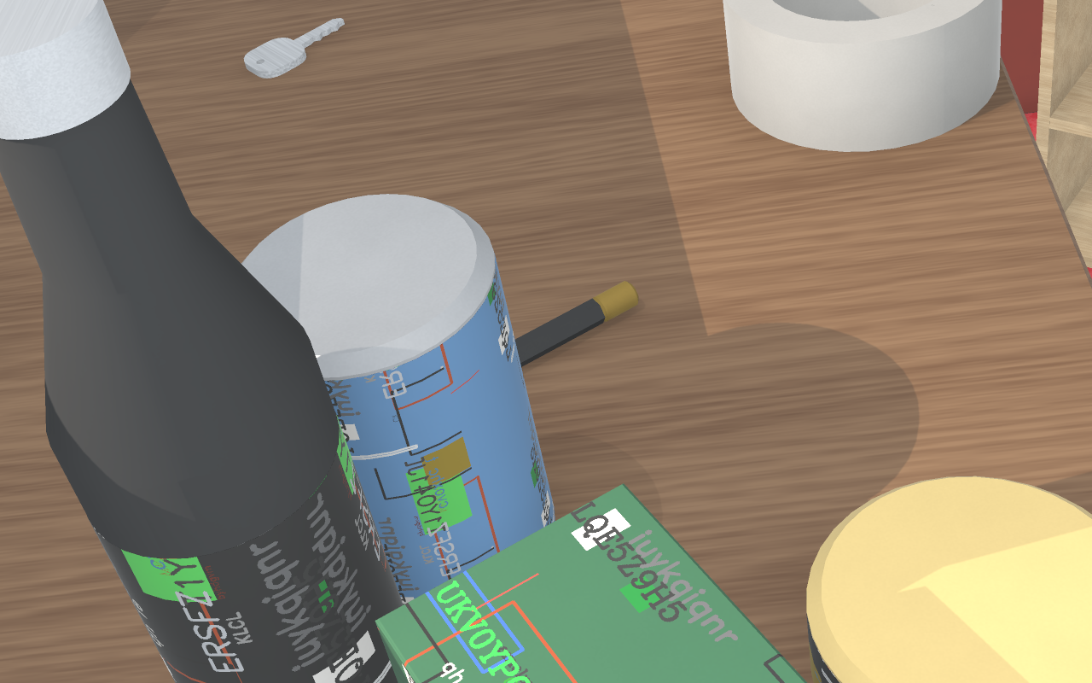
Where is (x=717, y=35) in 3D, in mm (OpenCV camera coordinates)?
(75, -133, 676)

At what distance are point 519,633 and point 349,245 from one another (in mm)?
134

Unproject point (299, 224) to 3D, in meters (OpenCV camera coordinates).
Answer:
(-0.068, -0.032, 0.429)

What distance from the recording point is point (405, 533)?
423 millimetres

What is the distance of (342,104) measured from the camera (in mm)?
683

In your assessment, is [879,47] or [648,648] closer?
[648,648]

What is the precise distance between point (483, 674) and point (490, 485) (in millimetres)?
109

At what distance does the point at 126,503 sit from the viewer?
32.5cm

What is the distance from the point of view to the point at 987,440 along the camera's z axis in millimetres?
477

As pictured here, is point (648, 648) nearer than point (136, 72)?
Yes

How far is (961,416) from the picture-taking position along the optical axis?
1.594ft

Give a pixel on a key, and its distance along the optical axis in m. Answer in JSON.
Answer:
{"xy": [286, 51], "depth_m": 0.719}

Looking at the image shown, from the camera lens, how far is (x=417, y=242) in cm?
41.4

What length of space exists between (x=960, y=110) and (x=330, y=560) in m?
0.345

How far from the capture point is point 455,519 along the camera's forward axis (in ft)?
1.393

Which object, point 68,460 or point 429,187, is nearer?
point 68,460

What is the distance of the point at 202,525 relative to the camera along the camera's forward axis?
1.078ft

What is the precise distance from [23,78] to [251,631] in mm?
139
